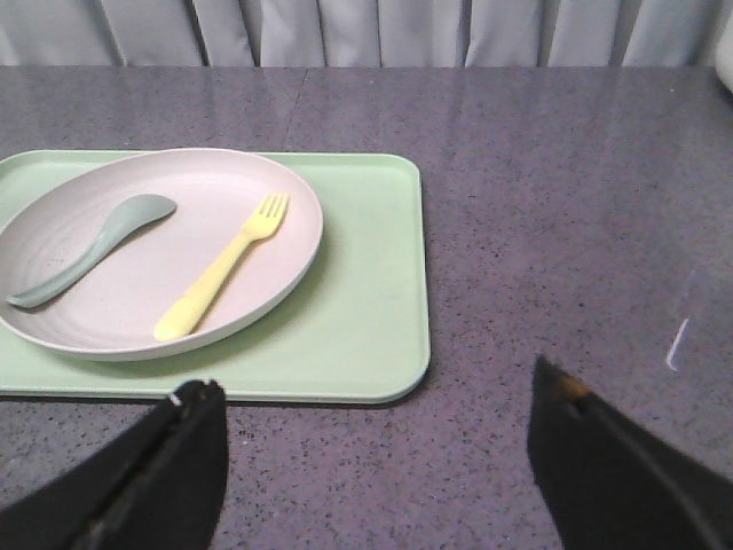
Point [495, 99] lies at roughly 62.8 cm from the camera.
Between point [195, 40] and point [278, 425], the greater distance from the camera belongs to point [195, 40].
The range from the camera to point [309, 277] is 40.4 cm.
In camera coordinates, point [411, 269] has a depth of 40.6 cm.
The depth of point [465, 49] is 70.7 cm.
